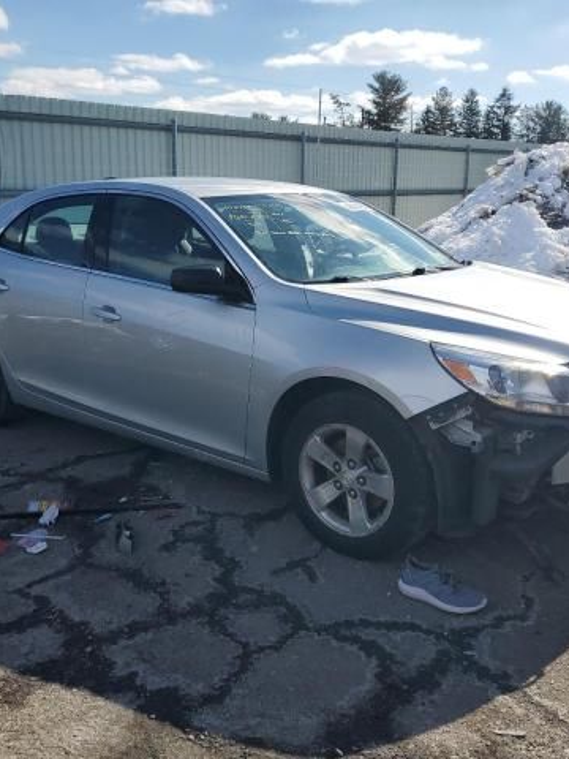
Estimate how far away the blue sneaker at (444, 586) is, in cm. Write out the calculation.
Opposite edges: (399, 572), (486, 606)
Physical span across the line of sight ≈ 40.4 cm
Apparent span = √((486 - 399)² + (606 - 572)²) = 93 px
Focal length ≈ 790 px
Depth = focal length × physical span / apparent span = 790 × 40.4 / 93 = 343.2 cm
